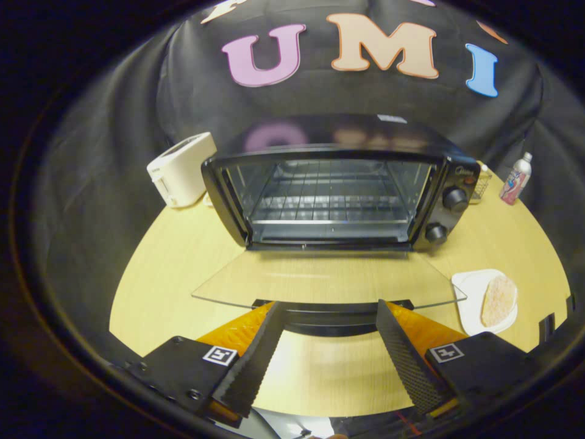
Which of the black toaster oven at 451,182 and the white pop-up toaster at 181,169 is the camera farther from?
white pop-up toaster
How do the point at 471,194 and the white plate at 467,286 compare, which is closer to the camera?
point at 471,194
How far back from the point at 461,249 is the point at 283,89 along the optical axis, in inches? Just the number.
10.1
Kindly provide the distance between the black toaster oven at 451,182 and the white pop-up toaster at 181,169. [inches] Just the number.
20.7
